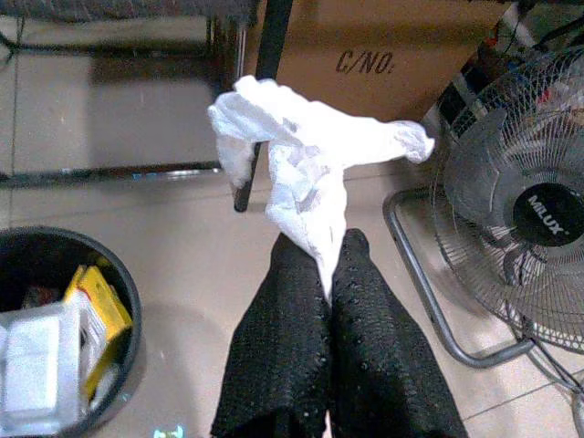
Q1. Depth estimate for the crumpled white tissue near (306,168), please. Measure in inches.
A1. ~3.4 in.

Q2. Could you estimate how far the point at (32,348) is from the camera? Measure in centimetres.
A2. ~45.5 cm.

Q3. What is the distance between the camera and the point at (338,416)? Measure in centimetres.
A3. ~6.1 cm.

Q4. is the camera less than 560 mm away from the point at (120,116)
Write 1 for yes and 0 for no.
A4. 0

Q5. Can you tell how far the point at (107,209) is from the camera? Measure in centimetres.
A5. ~74.0 cm.

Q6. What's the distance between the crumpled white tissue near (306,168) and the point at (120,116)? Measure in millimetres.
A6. ~886 mm.

